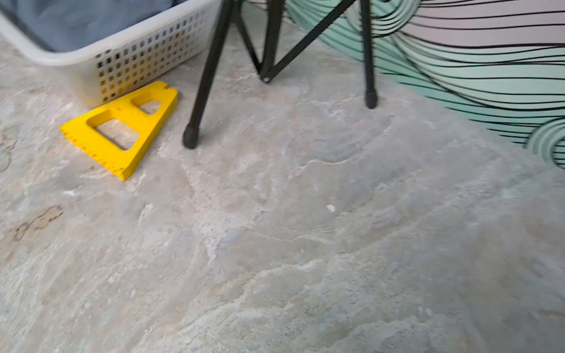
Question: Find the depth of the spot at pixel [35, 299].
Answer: 25 cm.

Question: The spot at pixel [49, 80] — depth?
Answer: 34 cm.

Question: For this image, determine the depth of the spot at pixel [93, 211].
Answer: 29 cm.

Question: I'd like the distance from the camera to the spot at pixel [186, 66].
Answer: 43 cm.

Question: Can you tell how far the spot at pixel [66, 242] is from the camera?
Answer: 27 cm.

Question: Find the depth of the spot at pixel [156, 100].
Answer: 38 cm.

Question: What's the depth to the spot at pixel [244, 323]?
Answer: 28 cm.

